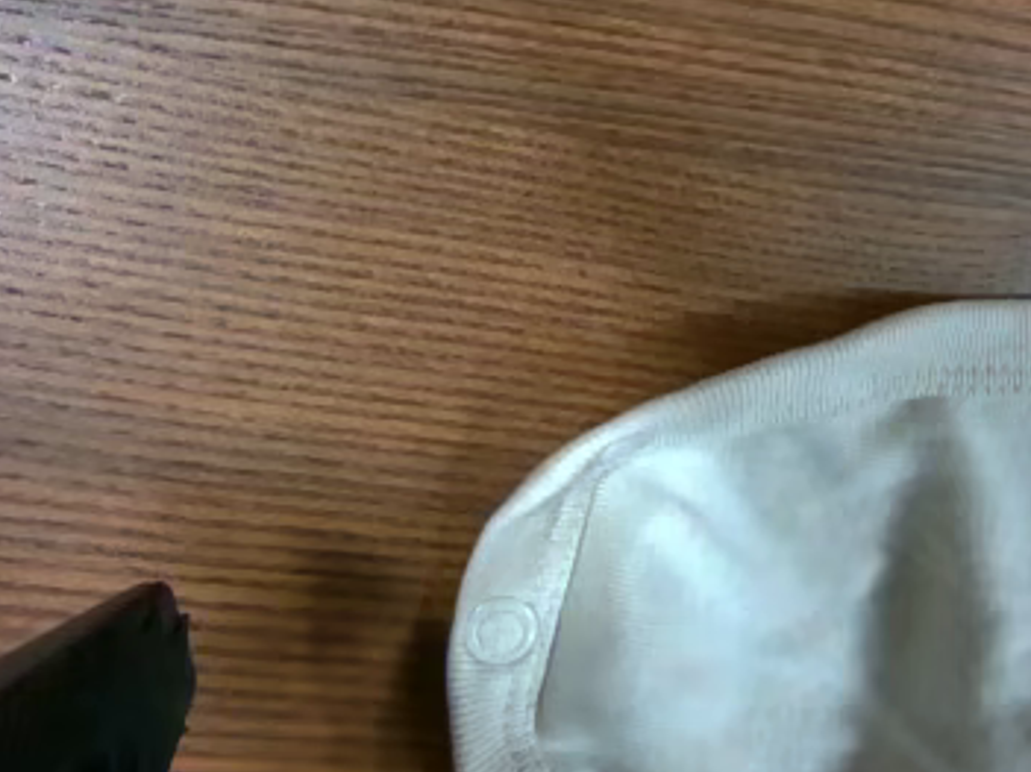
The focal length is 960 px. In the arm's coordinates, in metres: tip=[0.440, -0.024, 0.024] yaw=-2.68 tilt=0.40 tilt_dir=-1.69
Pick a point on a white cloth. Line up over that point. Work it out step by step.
White cloth: at (803, 573)
Where the gripper would land: (596, 520)
Gap right in the picture ≈ 0.031 m
Gap up in the picture ≈ -0.011 m
Picture right, in the arm's axes = (cos(yaw), sin(yaw)) = (cos(-2.68), sin(-2.68)) = (-0.895, -0.445)
Picture up, in the arm's axes = (-sin(yaw), cos(yaw)) = (0.445, -0.895)
Move = gap right × picture right + gap up × picture up = 0.031 × (-0.895, -0.445) + (-0.011) × (0.445, -0.895) = (-0.033, -0.004) m
New position = tip + move = (0.440, -0.024) + (-0.033, -0.004) = (0.407, -0.028) m
Distance to move = √((-0.033)² + (-0.004)²) = 0.033 m
Lined up already (within 0.02 m)? 0.033 ≥ 0.02, so no
